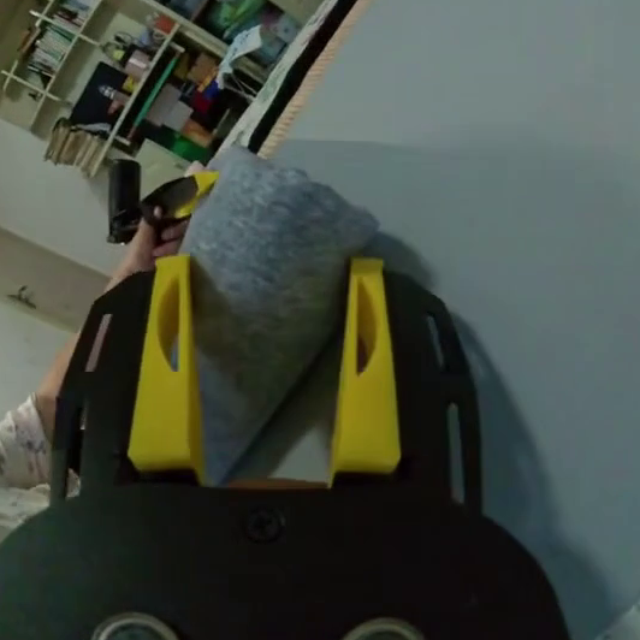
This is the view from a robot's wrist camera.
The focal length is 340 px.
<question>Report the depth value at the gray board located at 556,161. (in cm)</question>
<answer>9.2 cm</answer>
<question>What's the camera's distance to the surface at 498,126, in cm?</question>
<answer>11.3 cm</answer>
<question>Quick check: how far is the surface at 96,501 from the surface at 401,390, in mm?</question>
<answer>66 mm</answer>
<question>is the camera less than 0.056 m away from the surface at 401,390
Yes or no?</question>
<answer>No</answer>
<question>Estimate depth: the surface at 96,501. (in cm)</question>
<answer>4.7 cm</answer>
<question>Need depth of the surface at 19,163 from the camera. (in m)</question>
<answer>2.571 m</answer>
